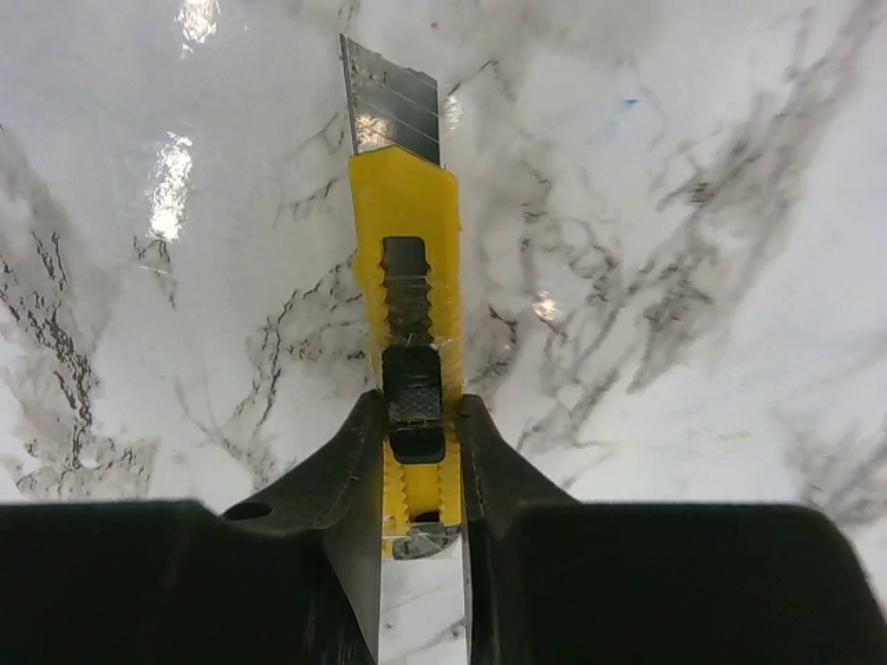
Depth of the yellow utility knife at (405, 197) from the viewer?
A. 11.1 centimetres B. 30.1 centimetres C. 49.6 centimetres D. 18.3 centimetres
A
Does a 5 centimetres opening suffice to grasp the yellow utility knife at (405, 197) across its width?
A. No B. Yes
B
